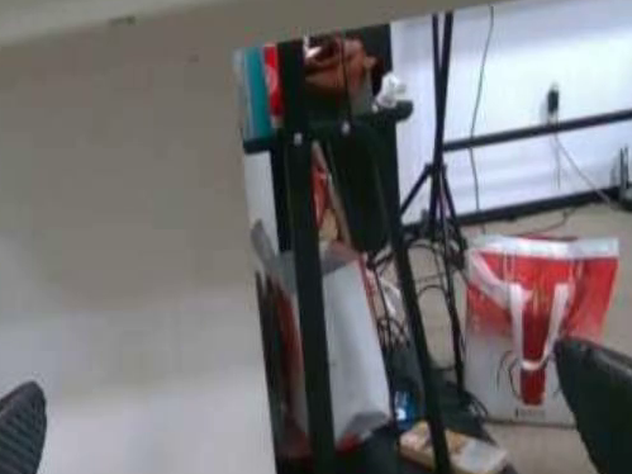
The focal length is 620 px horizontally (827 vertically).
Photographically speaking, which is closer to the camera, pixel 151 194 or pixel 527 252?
pixel 151 194

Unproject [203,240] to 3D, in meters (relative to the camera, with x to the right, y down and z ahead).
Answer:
(-0.154, 0.005, 0.845)

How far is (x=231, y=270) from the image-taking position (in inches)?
33.76

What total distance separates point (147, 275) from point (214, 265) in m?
0.09

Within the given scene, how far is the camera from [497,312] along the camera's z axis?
55.87 inches

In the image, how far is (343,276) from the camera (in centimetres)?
115.1

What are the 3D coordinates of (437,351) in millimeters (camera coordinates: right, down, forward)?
(326, 237, 1695)

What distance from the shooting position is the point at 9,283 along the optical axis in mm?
808

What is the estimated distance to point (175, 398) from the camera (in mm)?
871

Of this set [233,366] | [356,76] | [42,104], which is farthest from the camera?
[356,76]

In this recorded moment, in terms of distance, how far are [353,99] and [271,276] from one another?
0.31 m

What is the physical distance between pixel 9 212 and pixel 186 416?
325 mm

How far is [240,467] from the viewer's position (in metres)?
0.90

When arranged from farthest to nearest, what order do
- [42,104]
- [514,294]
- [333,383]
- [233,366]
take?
[514,294]
[333,383]
[233,366]
[42,104]

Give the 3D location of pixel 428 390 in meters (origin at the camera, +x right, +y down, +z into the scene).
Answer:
(0.193, 0.201, 1.072)

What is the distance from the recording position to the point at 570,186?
3.18 metres

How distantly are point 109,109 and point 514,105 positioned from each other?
8.581ft

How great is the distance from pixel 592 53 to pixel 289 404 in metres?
2.47

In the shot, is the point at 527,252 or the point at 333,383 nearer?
the point at 333,383

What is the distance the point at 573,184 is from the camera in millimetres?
3182

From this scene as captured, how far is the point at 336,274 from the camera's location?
3.750 ft

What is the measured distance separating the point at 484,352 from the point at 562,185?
1.95 meters

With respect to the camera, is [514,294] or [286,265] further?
[514,294]
